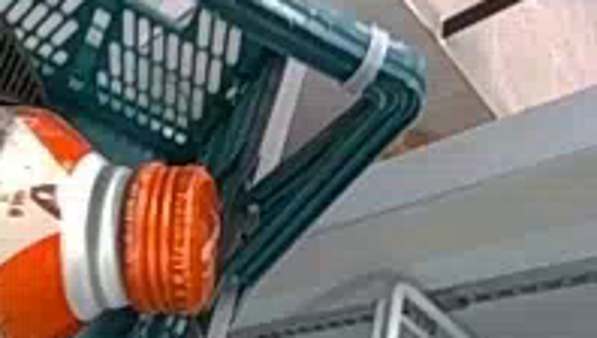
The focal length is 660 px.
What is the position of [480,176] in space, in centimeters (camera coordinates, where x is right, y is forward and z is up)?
(8.8, 32.3, -0.4)

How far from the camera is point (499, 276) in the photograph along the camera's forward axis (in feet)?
1.244

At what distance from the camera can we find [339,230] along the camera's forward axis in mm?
376

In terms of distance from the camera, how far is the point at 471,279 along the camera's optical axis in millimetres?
388

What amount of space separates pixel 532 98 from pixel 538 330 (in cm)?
101.2

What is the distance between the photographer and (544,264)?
363mm

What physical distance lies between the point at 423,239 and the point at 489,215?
4.2cm

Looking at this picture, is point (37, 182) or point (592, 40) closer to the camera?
point (37, 182)

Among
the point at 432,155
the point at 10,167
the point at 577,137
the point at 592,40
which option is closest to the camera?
the point at 10,167

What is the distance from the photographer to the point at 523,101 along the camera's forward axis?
1.301 metres

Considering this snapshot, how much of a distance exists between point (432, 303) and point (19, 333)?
0.995ft

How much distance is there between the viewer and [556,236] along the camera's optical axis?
1.125ft

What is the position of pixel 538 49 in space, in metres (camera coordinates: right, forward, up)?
(0.511, 1.460, 0.252)

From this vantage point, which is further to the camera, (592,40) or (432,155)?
(592,40)

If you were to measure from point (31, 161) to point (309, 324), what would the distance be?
0.346m

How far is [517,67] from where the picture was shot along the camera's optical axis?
4.357ft

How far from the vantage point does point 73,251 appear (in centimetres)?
15.3
